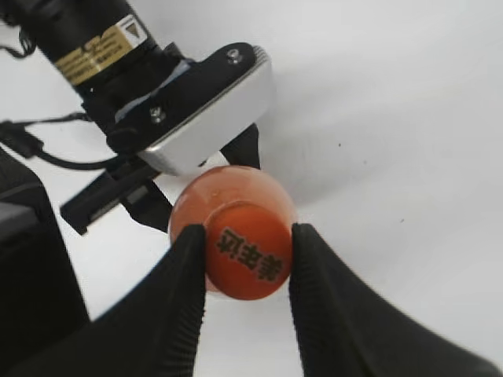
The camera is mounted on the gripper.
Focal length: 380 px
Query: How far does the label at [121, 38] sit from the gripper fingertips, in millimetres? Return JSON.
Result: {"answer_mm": 143}
